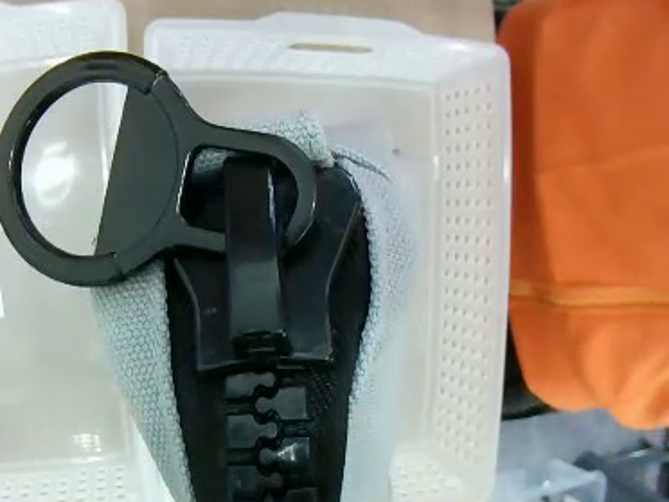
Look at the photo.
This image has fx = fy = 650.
Between point (479,189) and the pouch at (135,362), the greater distance from the camera belongs to point (479,189).
Between point (592,225) and point (13,340), the greater distance from the camera belongs to point (592,225).
Between point (2,384) and point (572,153), the greater distance from the camera belongs to point (572,153).
Between point (71,24) and point (20,308), the greater distance from the camera belongs to point (20,308).
